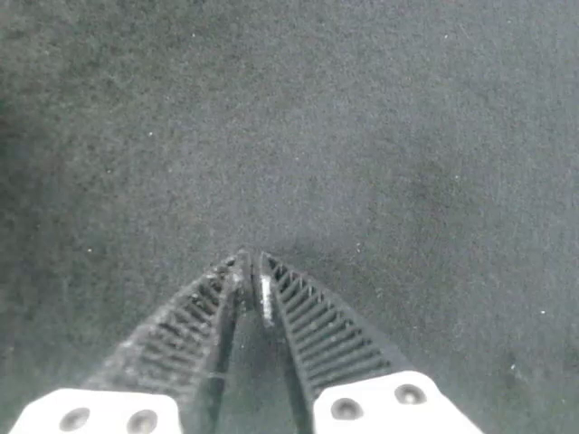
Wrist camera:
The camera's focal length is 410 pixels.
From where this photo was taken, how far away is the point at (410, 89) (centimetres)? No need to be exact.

20 cm

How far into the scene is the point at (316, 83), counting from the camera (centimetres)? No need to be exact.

18 cm

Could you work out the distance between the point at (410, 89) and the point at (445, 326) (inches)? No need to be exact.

4 in

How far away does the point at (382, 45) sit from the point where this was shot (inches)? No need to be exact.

8 in

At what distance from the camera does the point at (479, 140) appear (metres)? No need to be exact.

0.21 m

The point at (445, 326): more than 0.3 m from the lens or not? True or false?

False

